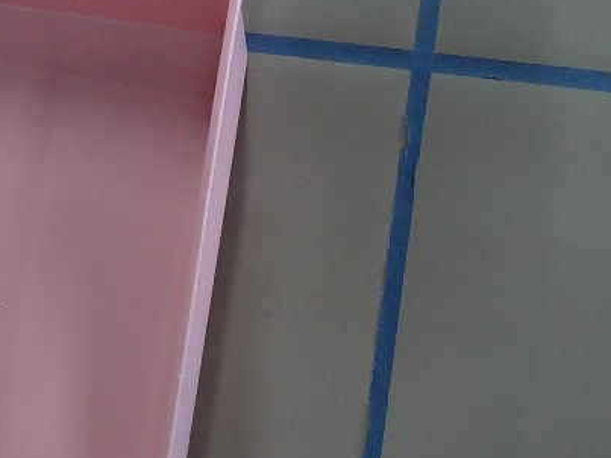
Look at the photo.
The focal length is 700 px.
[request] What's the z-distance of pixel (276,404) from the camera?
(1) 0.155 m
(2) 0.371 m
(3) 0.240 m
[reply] 2
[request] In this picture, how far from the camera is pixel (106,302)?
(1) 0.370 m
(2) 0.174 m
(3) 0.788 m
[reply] 1
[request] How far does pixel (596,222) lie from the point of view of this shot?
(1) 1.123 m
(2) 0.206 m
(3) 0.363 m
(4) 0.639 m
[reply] 3
